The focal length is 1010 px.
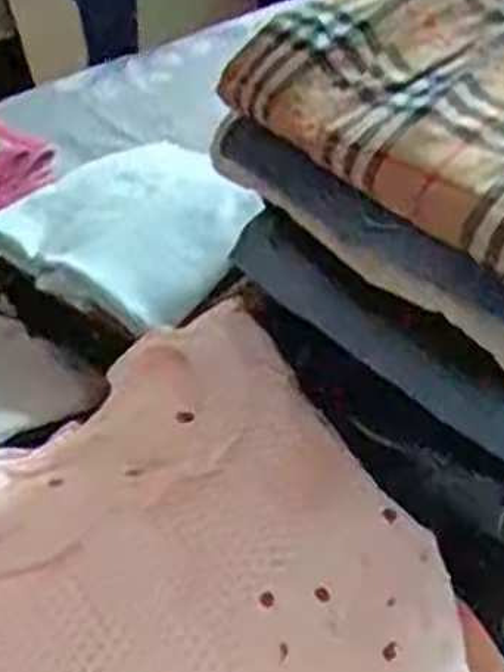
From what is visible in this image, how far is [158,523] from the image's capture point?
57.8 cm

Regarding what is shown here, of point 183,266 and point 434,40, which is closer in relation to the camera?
point 434,40

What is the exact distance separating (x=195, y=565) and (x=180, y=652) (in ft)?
0.18

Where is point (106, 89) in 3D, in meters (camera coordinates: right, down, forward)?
(-0.157, -0.269, 1.134)

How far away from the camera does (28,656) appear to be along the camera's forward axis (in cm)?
51.1

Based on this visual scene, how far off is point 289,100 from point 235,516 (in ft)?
0.76

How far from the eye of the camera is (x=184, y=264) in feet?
2.34

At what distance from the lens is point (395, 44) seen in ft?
1.71

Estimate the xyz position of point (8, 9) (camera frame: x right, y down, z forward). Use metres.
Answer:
(-0.499, -0.670, 2.163)

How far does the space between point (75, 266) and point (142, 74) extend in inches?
20.26

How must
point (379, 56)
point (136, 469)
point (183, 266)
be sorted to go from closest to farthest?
1. point (379, 56)
2. point (136, 469)
3. point (183, 266)

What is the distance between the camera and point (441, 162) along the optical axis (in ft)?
1.52

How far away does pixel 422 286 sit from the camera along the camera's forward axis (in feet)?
1.65

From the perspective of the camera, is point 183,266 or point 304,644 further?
point 183,266

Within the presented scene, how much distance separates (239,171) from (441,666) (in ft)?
0.94

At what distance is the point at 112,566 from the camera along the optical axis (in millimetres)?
558

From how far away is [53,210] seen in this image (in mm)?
783

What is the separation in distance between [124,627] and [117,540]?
5.7 centimetres

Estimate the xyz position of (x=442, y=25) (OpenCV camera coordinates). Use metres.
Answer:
(0.101, -0.163, 0.534)

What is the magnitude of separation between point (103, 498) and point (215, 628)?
11.2cm

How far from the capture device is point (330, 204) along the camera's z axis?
51.5cm

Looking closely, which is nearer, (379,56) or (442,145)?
(442,145)

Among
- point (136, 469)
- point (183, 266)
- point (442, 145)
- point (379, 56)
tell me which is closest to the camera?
point (442, 145)
